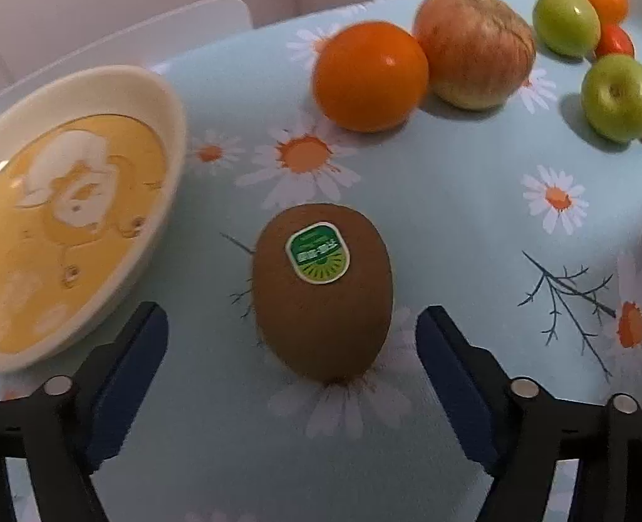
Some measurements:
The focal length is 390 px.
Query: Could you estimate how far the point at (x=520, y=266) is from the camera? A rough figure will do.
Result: 15 centimetres
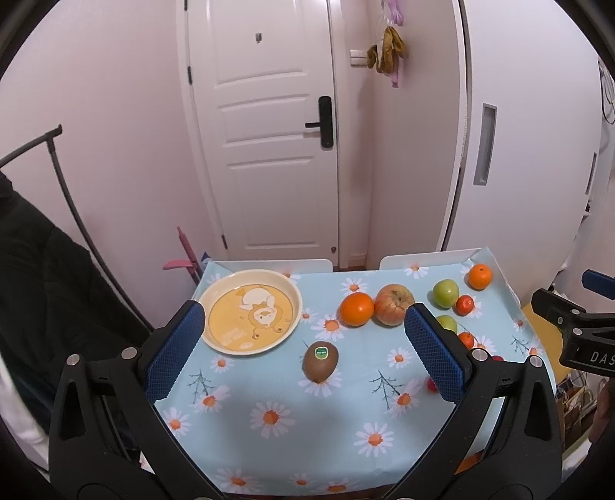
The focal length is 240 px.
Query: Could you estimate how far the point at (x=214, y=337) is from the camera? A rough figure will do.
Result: 37 centimetres
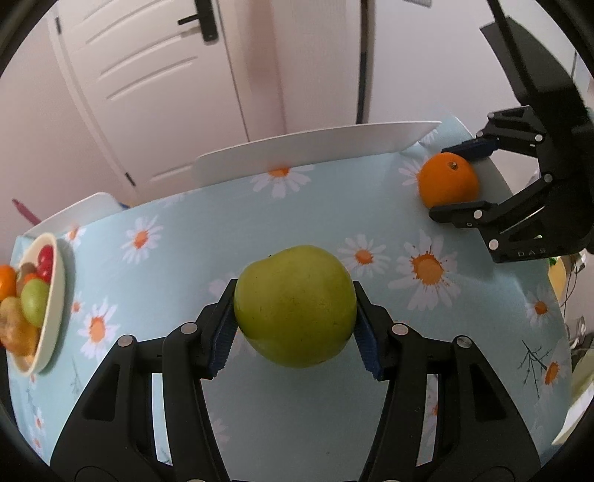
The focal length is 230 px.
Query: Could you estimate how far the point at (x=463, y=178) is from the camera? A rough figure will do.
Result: 14 centimetres
